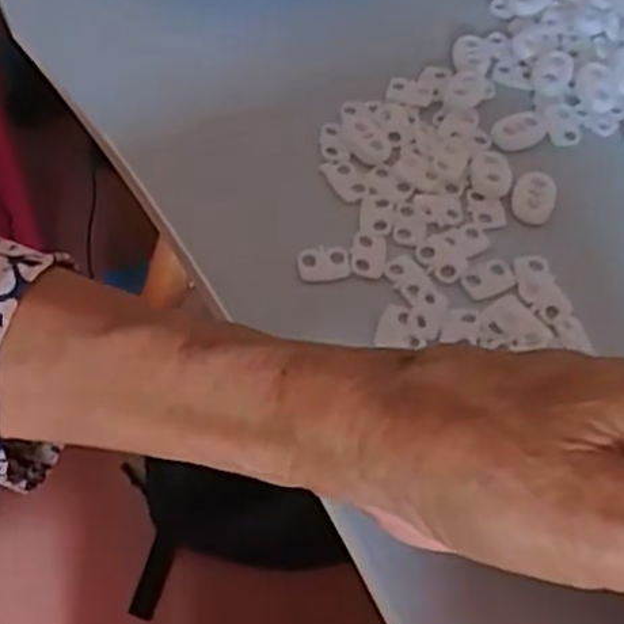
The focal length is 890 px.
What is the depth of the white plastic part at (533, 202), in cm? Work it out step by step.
Edges: (533, 171), (533, 226)
True span ~ 2.1 cm
Apparent span = 226 - 171 = 55 px
Distance = focal length * true span / apparent span = 890 * 2.1 / 55 = 34.0 cm
